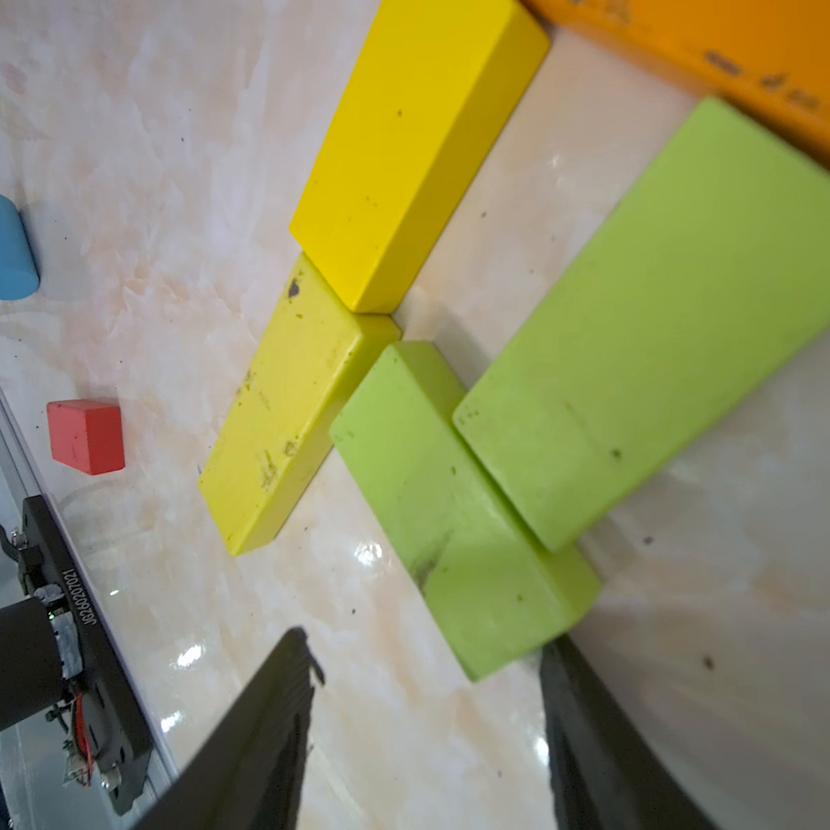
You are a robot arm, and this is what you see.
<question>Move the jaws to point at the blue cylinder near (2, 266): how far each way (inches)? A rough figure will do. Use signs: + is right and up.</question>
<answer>(-10, 1)</answer>
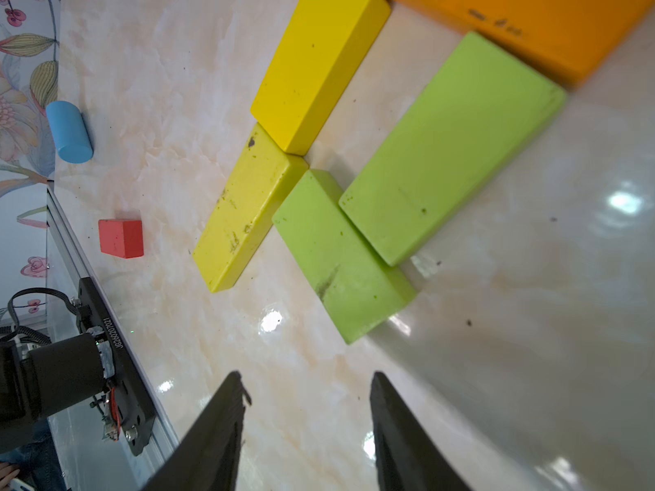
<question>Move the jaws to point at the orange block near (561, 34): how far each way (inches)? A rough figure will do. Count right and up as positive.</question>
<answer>(2, 4)</answer>
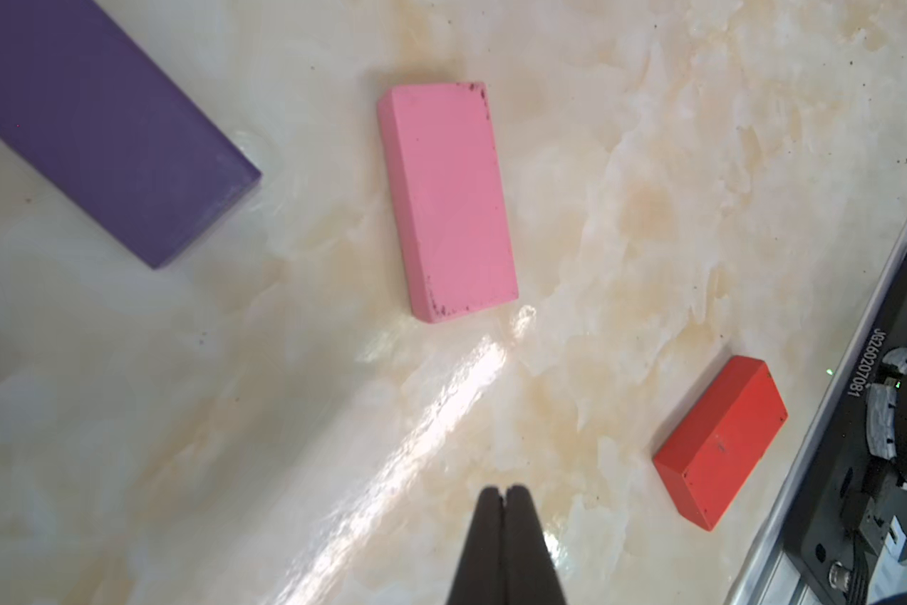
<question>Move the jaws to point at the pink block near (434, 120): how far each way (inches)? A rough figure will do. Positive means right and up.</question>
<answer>(-1, 2)</answer>
